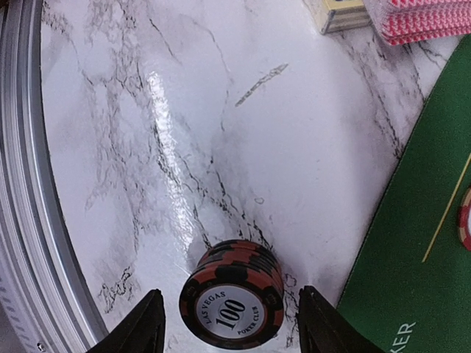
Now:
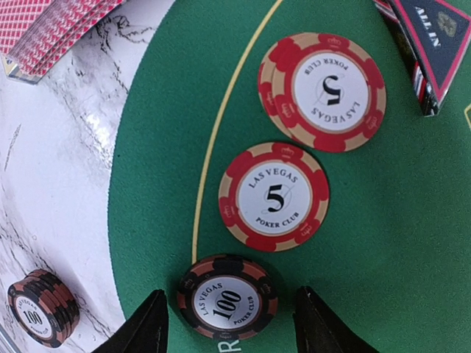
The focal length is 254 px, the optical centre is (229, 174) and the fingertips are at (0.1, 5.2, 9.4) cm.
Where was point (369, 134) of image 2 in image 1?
out of view
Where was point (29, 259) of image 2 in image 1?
[229, 225]
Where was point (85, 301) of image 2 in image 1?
[296, 283]
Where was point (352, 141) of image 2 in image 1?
out of view
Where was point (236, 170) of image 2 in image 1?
out of view
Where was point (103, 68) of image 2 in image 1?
[405, 65]
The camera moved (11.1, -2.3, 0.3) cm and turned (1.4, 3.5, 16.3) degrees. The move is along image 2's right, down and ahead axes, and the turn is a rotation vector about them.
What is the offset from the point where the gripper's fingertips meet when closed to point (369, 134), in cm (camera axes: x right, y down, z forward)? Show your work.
Match in image 1: out of view, so can't triangulate
Depth ~ 7.4 cm
Right of the camera ~ 4.6 cm
Down from the camera ~ -1.3 cm
From the fingertips = (right, down, depth) - fingertips = (4.6, -1.3, 7.4) - (0.1, 5.2, 9.4) = (4.5, -6.5, -2.0) cm
Between the fingers? no
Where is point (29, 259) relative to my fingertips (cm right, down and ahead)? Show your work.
Match in image 1: (229, 225)
Lens distortion: too large to triangulate
Depth ~ 10.5 cm
Right of the camera ~ -11.1 cm
Down from the camera ~ 4.7 cm
From the fingertips = (right, down, depth) - fingertips = (-11.1, 4.7, 10.5) - (0.1, 5.2, 9.4) = (-11.2, -0.5, 1.1) cm
Between the fingers? no
